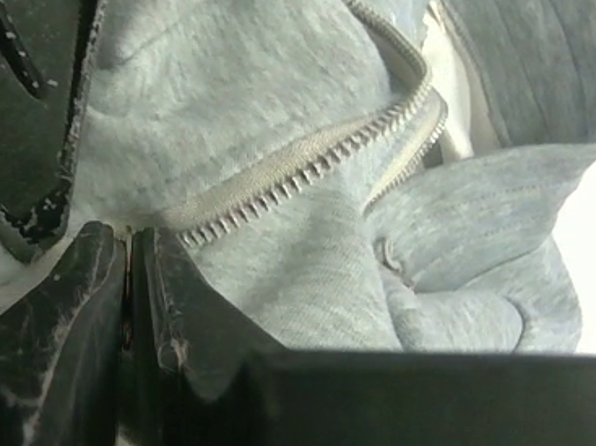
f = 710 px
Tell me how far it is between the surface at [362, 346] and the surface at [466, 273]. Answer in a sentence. The surface at [362, 346] and the surface at [466, 273] sit about 7.2 inches from each other.
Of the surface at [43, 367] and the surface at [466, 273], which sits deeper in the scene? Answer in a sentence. Of the pair the surface at [43, 367] and the surface at [466, 273], the one farther out is the surface at [466, 273].
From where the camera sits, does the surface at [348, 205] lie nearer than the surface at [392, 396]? nope
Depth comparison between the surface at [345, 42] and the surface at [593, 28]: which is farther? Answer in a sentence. Looking at the surface at [345, 42] and the surface at [593, 28], the one further back is the surface at [593, 28].
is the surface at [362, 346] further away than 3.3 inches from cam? yep
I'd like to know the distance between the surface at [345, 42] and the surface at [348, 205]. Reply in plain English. Straight-line distance, the surface at [345, 42] to the surface at [348, 205]: 2.1 inches.
